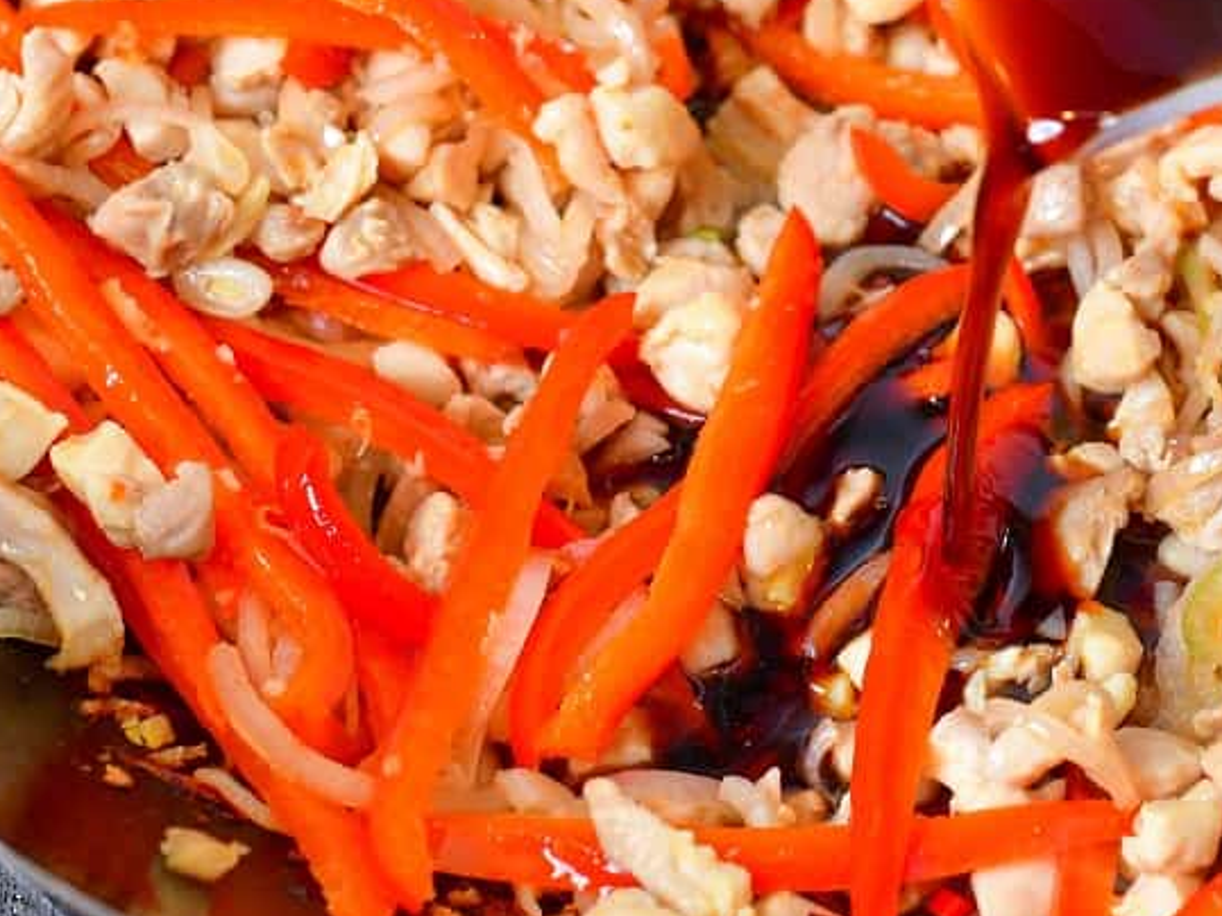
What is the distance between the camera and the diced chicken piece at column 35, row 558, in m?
It's roughly 0.328 m from the lens.
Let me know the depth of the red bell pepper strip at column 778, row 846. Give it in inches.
About 12.4 in from the camera.
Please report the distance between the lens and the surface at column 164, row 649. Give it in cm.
I'd estimate 33.2 cm.
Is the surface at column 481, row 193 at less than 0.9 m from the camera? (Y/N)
Y
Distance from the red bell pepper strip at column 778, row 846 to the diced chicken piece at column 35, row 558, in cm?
Around 8.7 cm, point to point.
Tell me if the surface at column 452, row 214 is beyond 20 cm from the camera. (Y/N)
Y
